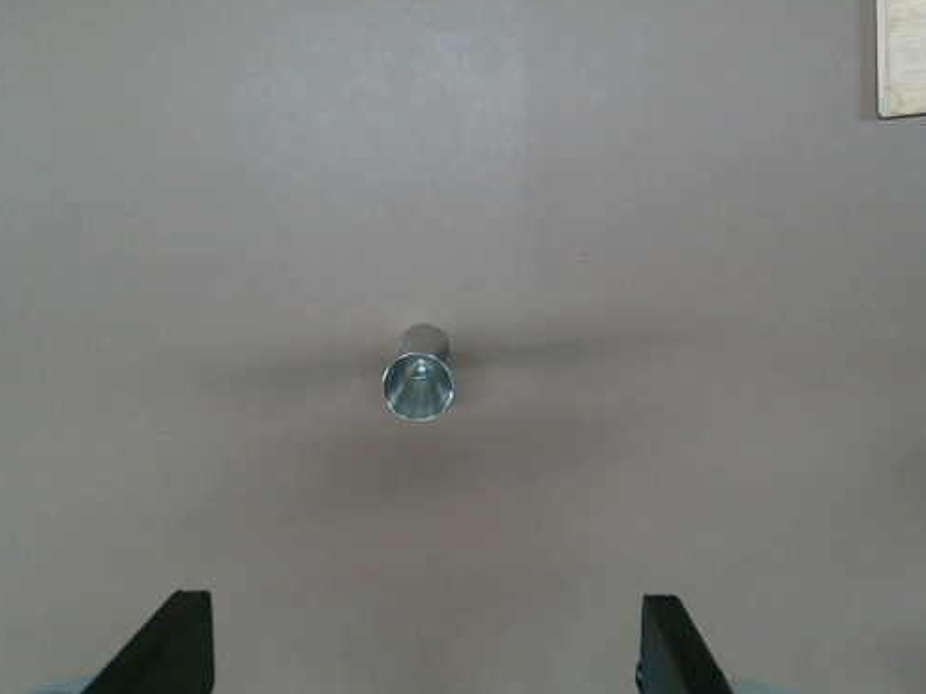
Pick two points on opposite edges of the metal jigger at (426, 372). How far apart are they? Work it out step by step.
Physical size: about 4.5 cm
Edge pixels: (385, 372), (450, 372)
Size in the image = 450 - 385 = 65 px
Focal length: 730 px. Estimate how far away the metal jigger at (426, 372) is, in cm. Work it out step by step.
Depth = focal length * physical size / size in the image = 730 * 4.5 / 65 = 50.5 cm
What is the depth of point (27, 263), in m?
0.573
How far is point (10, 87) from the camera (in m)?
0.546
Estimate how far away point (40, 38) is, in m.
0.540
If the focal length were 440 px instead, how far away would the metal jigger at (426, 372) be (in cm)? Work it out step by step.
Depth = focal length * physical size / size in the image = 440 * 4.5 / 65 = 30.5 cm
